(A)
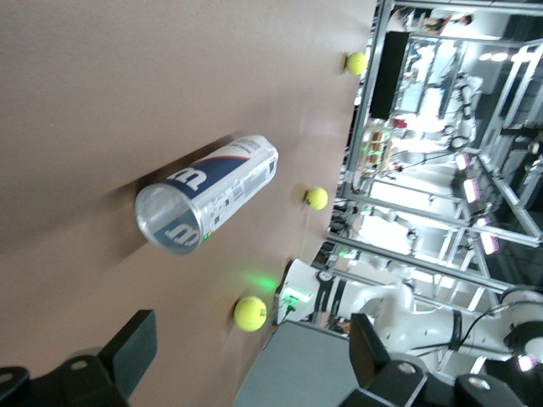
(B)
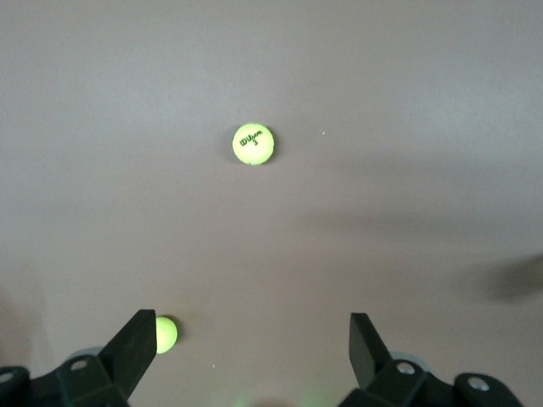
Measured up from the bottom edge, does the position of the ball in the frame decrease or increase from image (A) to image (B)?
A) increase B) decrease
A) increase

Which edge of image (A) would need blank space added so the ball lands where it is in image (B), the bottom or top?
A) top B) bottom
B) bottom

